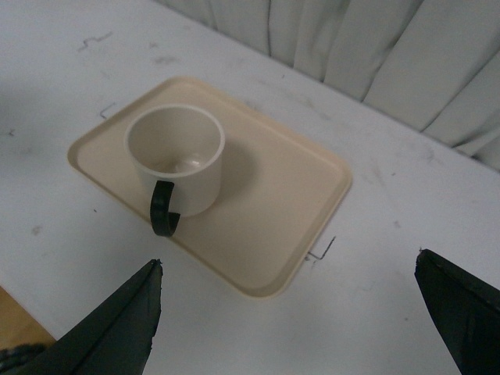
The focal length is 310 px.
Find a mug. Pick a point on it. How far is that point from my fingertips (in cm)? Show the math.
Where the fingertips would meet: at (274, 261), depth ≈ 10.0 cm
Mug: at (174, 142), depth ≈ 36.3 cm
Forward = object depth - fingertip depth = 36.3 - 10.0 = 26.3 cm
Right of the fingertips ≈ -9.6 cm
Down from the fingertips ≈ -7.9 cm
Total distance = √(forward² + right² + down²) = √(26.3² + (-9.6)² + (-7.9)²) = 29.1 cm
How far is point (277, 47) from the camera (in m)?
0.517
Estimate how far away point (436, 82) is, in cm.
39.6
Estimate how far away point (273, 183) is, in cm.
38.8
